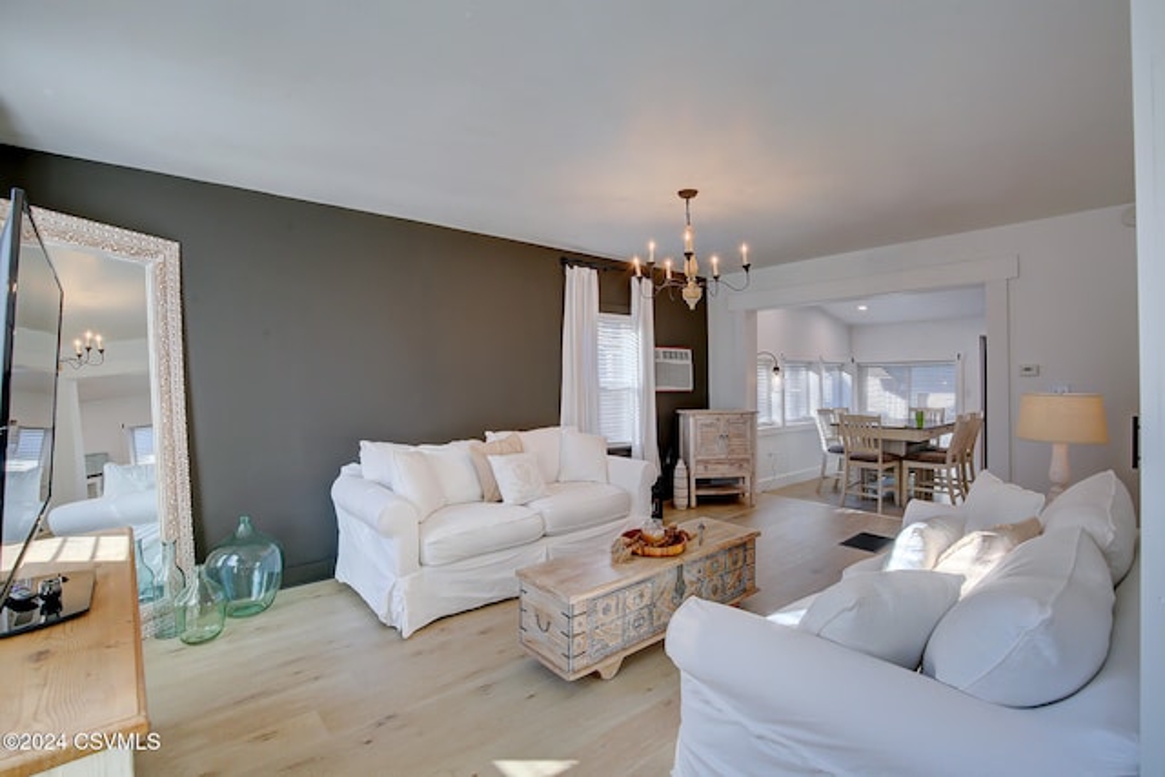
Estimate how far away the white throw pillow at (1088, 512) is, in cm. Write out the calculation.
Opposite edges: (1047, 505), (1131, 567)
Real size ≈ 30.2 cm
Apparent size = √((1131 - 1047)² + (567 - 505)²) = 104 px
Focal length ≈ 540 px
Depth = focal length × real size / apparent size = 540 × 30.2 / 104 = 156.8 cm
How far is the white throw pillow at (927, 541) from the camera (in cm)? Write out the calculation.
Opposite edges: (884, 568), (961, 526)
Real size ≈ 29.2 cm
Apparent size = √((961 - 884)² + (568 - 526)²) = 88 px
Depth = focal length × real size / apparent size = 540 × 29.2 / 88 = 179.2 cm
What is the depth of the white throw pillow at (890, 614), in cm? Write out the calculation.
Opposite edges: (799, 621), (941, 619)
Real size ≈ 32.1 cm
Apparent size = √((941 - 799)² + (621 - 619)²) = 142 px
Depth = focal length × real size / apparent size = 540 × 32.1 / 142 = 122.1 cm
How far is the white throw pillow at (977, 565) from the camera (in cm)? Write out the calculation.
Opposite edges: (960, 594), (1015, 544)
Real size ≈ 21.9 cm
Apparent size = √((1015 - 960)² + (594 - 544)²) = 74 px
Depth = focal length × real size / apparent size = 540 × 21.9 / 74 = 159.8 cm
